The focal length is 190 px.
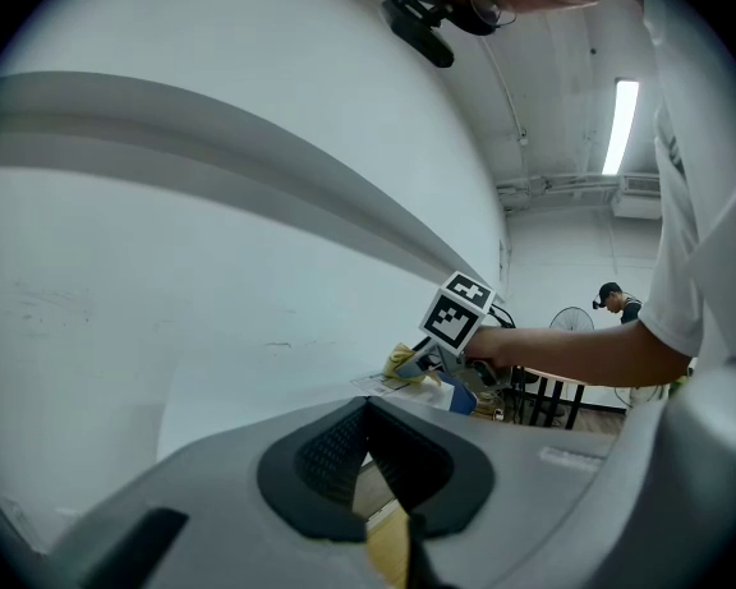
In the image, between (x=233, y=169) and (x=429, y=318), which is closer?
(x=429, y=318)

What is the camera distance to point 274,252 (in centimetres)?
50.0

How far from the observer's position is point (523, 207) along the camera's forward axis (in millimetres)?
2897

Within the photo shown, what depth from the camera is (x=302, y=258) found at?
22.09 inches

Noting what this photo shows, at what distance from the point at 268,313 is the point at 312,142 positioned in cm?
45.4

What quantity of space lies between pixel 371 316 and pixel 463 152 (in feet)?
5.07

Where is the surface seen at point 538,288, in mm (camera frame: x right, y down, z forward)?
(2913, -147, 2705)

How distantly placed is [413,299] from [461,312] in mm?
783

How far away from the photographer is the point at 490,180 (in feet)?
6.97

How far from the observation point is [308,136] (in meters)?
0.38

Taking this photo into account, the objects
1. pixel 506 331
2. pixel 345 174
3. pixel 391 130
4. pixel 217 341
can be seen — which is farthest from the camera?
pixel 391 130

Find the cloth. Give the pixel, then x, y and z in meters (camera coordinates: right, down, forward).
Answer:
[395, 359], at (0.048, 0.112, 0.317)

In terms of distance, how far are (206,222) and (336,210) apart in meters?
0.41

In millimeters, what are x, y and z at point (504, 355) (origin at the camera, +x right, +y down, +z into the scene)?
(187, 82, 226)

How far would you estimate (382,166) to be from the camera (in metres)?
0.57

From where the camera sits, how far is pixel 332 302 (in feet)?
2.10

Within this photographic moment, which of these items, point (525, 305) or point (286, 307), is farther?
point (525, 305)

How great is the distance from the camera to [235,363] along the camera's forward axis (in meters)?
0.42
